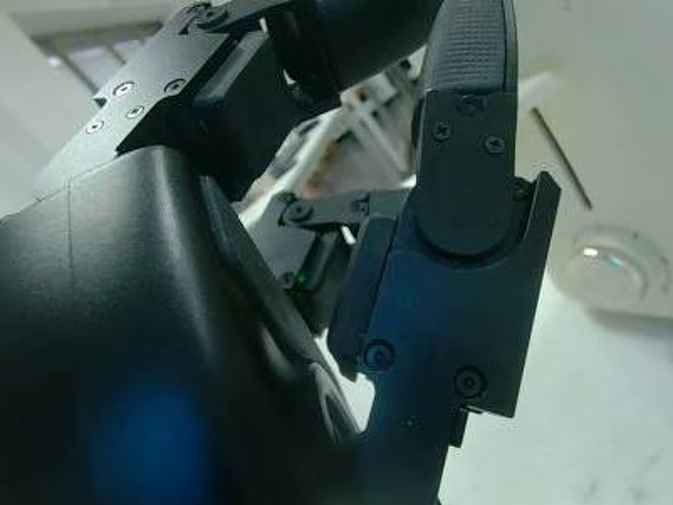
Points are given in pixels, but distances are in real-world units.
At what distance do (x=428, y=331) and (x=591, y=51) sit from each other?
0.121 meters

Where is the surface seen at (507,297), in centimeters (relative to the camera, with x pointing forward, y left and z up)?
(7.7, -2.7, -0.7)

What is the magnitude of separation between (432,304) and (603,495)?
0.159 m

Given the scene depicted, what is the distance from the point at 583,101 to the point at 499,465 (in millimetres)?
156

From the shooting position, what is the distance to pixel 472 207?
0.080 metres

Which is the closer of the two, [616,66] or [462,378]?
[462,378]

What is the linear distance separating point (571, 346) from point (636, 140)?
11.8cm

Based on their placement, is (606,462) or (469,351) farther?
(606,462)

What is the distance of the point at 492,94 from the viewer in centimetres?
8.3

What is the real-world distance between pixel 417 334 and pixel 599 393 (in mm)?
178

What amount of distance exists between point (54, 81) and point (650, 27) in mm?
3946

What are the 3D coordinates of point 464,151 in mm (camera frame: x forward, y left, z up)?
(82, -21, 16)

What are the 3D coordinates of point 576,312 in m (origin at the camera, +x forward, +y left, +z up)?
(0.255, -0.126, -0.032)

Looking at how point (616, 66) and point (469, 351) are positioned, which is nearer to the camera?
point (469, 351)

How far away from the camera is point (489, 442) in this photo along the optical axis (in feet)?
0.754

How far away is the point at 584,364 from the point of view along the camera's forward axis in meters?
0.229

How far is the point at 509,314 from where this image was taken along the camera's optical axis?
0.076 meters

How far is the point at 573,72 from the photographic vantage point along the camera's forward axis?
15.7cm

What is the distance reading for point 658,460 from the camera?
178mm

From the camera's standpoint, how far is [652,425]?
189 mm

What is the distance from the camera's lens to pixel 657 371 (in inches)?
8.02
